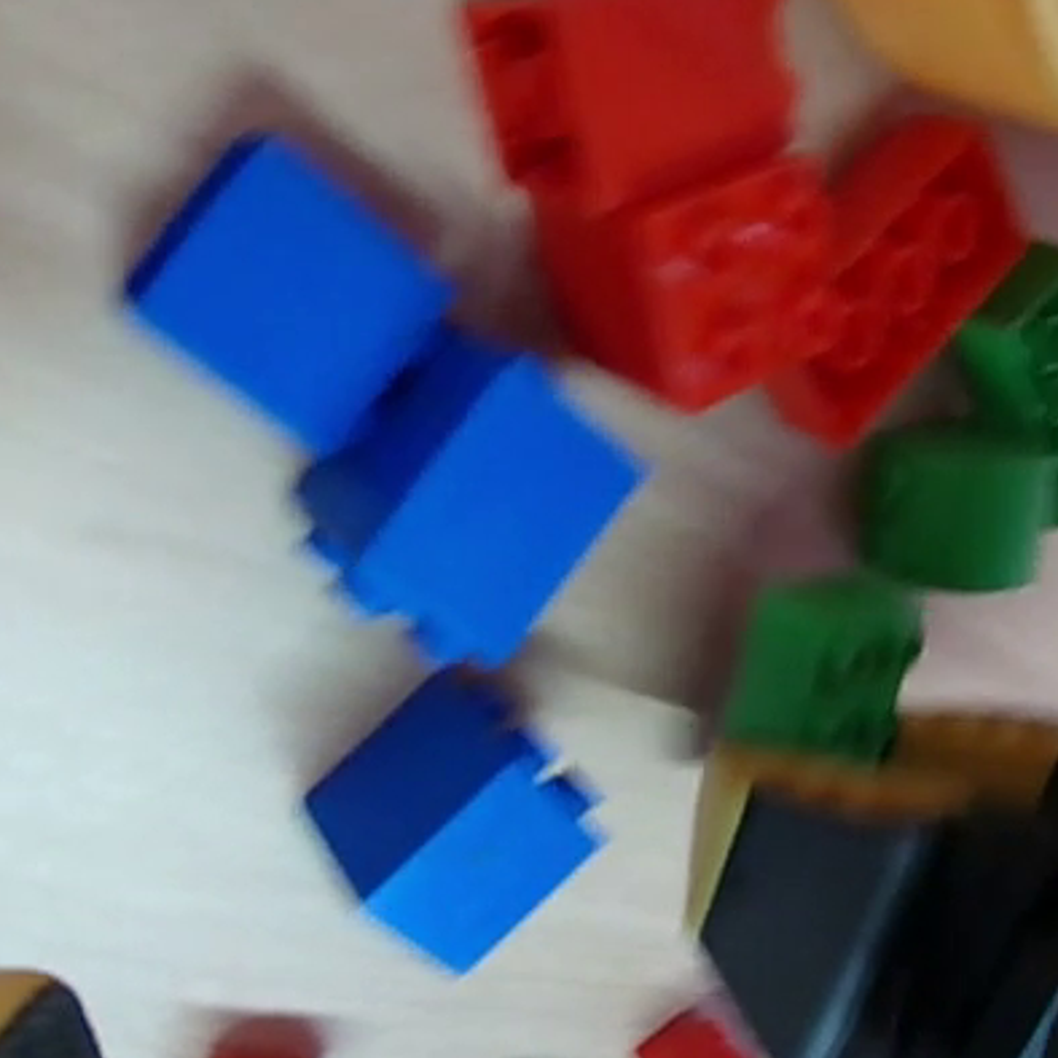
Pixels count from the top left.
The breadth of the blue lego at column 452, row 828 is about 1.6 inches.
Seen from the camera, the green brick at column 833, row 643 lies at a depth of 8.3 inches.
From the viewpoint of this photo, the glossy blue plastic brick at column 272, row 280 is 5.9 inches away.
The camera sees the blue lego at column 452, row 828 at a depth of 7.1 inches.
